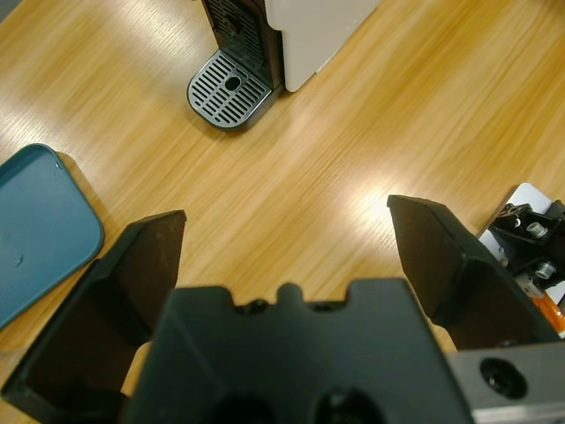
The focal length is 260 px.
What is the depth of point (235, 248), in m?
0.307
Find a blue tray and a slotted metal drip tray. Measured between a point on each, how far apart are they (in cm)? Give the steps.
Blue tray: pixel (51, 231), depth ~ 31.3 cm
Slotted metal drip tray: pixel (226, 93), depth ~ 30.0 cm
Difference in the image plane ~ 26.7 cm
Depth difference = 31.3 - 30.0 = 1.3 cm
Total distance = sqrt(difference in the image plane**2 + depth difference**2) = sqrt(26.7**2 + 1.3**2) = 26.7 cm
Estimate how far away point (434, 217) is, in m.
0.090
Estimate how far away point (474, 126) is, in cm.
31.4
